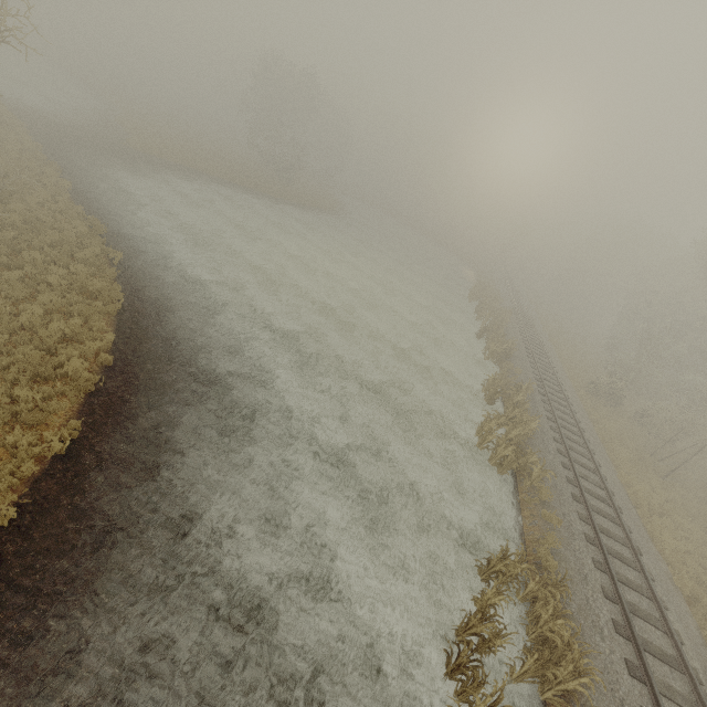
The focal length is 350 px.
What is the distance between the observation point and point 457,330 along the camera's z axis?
2825cm

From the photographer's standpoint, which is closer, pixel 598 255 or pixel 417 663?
pixel 417 663

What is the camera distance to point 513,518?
42.5 feet

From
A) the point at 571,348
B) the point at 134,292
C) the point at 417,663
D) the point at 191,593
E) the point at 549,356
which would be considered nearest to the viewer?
the point at 191,593

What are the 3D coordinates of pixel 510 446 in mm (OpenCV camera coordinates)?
(6346, 3763, 14250)

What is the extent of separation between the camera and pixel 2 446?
7.78 m

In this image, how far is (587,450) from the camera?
59.1 feet

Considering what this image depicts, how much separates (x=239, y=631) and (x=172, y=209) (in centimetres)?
2461

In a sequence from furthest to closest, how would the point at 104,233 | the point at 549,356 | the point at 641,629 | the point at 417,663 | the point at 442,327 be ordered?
the point at 549,356, the point at 442,327, the point at 104,233, the point at 641,629, the point at 417,663

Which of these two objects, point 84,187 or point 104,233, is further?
point 84,187

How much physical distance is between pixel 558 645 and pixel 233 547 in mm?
7841

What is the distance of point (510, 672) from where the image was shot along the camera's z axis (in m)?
8.30

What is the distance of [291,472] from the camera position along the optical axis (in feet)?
34.8

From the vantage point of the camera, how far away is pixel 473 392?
20.4 m

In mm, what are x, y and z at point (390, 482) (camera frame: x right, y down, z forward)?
(1257, 4372, 12008)

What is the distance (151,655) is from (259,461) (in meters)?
4.78

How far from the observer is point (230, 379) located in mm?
12664

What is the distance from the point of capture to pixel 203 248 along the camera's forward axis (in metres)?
20.9

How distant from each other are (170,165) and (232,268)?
63.0 feet

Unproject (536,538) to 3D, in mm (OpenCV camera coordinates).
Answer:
(6218, 6294, 12023)

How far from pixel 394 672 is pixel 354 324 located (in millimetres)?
16084

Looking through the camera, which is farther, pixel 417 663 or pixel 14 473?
pixel 417 663
